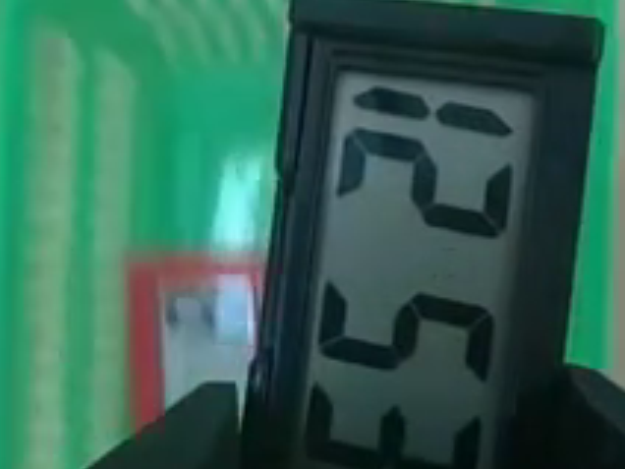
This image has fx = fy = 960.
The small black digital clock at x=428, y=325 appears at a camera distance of 4.2 inches.
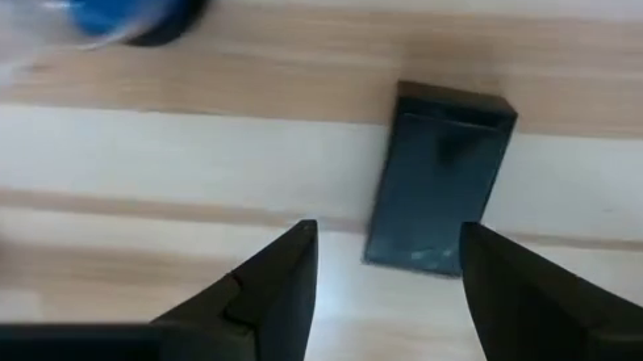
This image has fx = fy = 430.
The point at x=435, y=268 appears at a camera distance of 5.5 inches.
